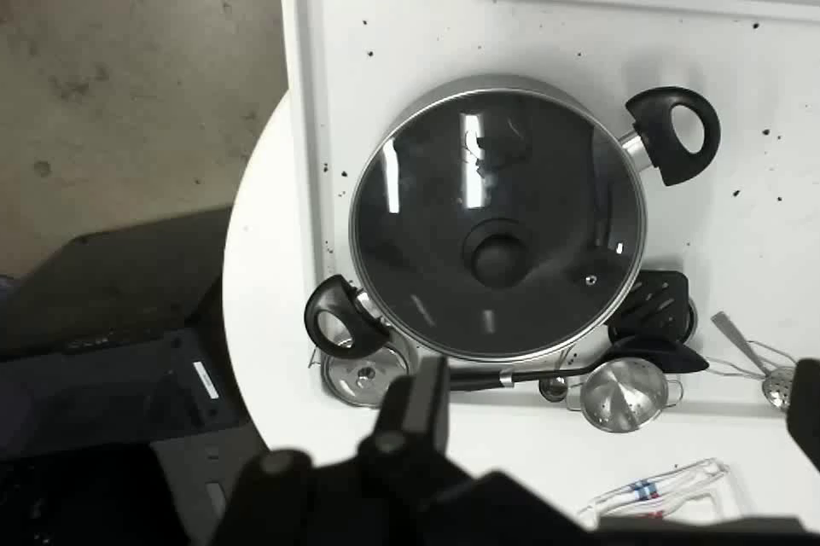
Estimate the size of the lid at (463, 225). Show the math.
Real span ≈ 24.7 cm
Opposite edges: (349, 225), (645, 225)
Span in pixels = 645 - 349 = 296 px
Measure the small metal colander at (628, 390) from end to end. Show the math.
Real span ≈ 10.0 cm
Opposite edges: (586, 419), (660, 369)
Span in pixels = √((660 - 586)² + (419 - 369)²) = 89 px
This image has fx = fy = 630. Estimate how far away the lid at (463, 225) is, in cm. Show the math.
Distance = focal length · real span / span in pixels = 630 · 24.7 / 296 = 52.6 cm
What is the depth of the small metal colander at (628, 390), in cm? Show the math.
Distance = focal length · real span / span in pixels = 630 · 10.0 / 89 = 70.8 cm
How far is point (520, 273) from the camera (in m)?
0.492
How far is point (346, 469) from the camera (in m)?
0.117
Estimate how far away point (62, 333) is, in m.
1.015
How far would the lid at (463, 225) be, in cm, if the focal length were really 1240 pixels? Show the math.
Distance = focal length · real span / span in pixels = 1240 · 24.7 / 296 = 103.5 cm
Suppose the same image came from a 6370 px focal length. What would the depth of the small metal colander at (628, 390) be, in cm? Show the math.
Distance = focal length · real span / span in pixels = 6370 · 10.0 / 89 = 715.7 cm
